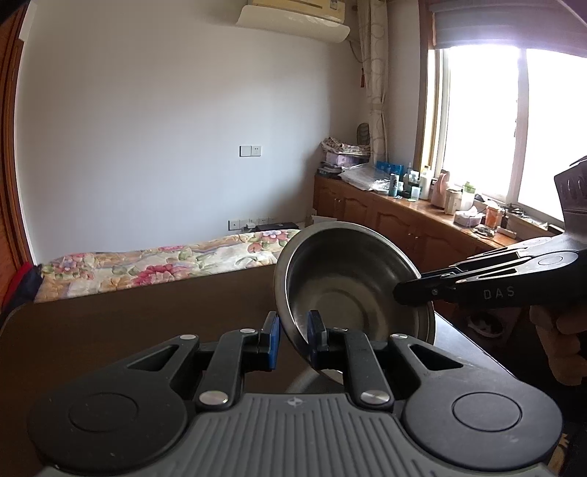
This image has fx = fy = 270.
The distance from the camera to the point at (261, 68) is 6 ft.
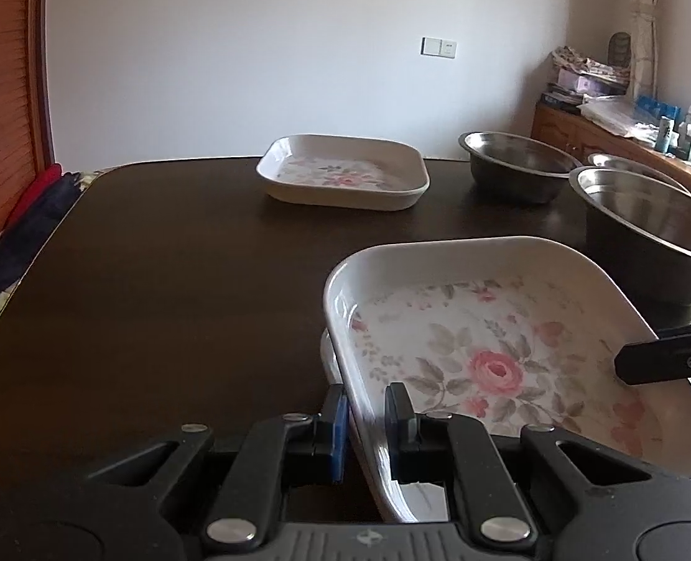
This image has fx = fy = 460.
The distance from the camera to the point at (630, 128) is 5 ft.
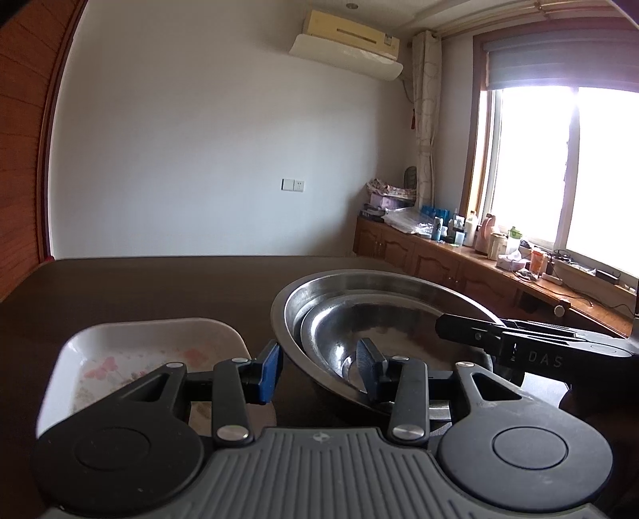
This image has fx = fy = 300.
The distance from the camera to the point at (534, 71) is 4 ft.
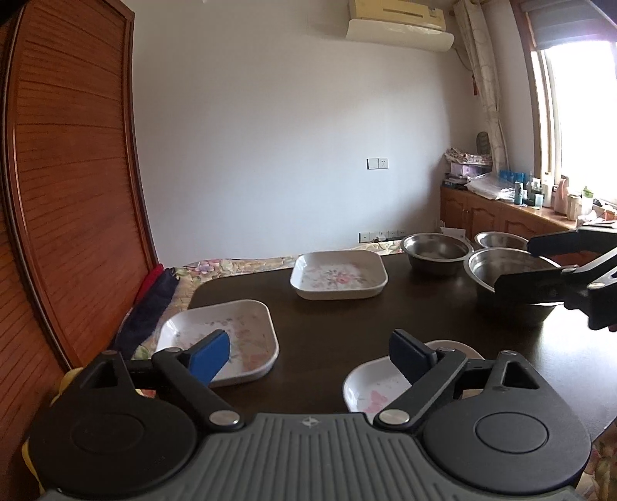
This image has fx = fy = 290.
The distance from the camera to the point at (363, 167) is 7 ft.
